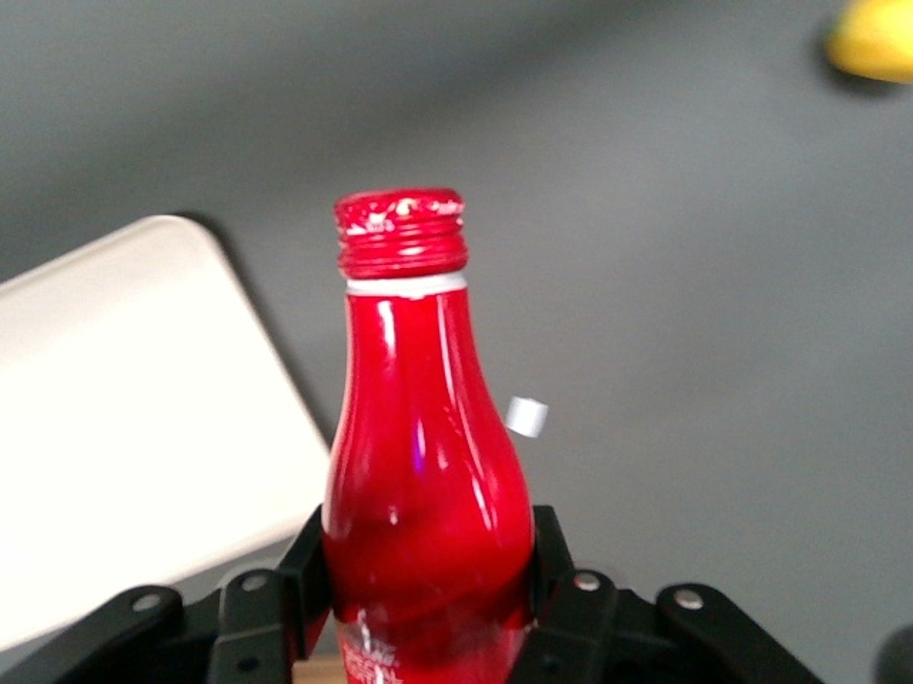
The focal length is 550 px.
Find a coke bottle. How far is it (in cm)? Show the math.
Position in the image: (425, 506)
Endpoints: (335, 436), (508, 436)
Span in pixels = 508 - 335 = 173 px
Physical span: about 4.0 cm
Distance = focal length * physical span / span in pixels = 550 * 4.0 / 173 = 12.7 cm
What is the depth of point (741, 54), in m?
0.383
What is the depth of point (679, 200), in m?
0.406
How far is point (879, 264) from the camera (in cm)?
42.5
